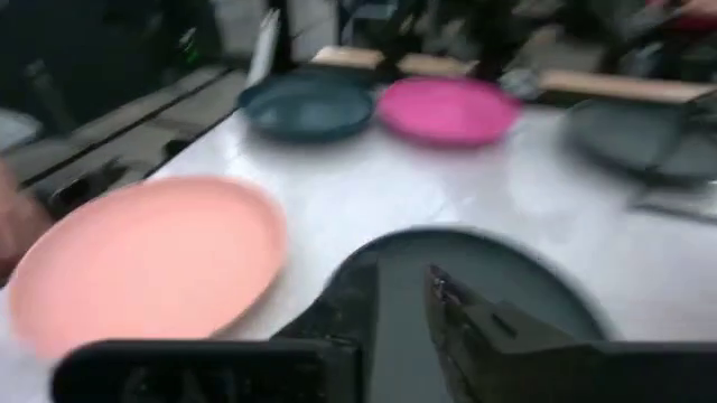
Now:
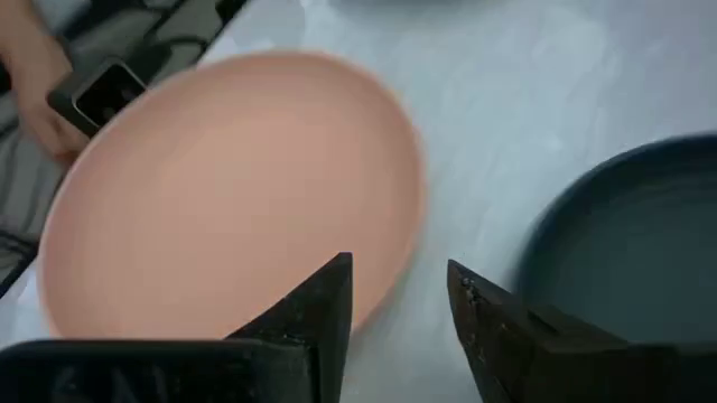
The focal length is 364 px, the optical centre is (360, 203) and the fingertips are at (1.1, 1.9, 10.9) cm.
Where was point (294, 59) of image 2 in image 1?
[209, 182]
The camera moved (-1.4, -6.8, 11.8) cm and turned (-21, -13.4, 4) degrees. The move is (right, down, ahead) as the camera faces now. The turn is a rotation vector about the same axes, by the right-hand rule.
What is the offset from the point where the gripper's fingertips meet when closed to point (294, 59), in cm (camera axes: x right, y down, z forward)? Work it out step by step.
In image 1: (209, 182)
Lens distortion: too large to triangulate
Depth ≈ 23.1 cm
Right of the camera = (x - centre x) · depth / focal length = (294 - 360) · 23.1 / 364 = -4.2 cm
Down from the camera = (y - centre y) · depth / focal length = (59 - 203) · 23.1 / 364 = -9.1 cm
From the fingertips = (right, down, depth) - fingertips = (-4.2, -9.1, 23.1) - (1.1, 1.9, 10.9) = (-5.3, -11.0, 12.2) cm
Would closing now pinch that exact spot? no
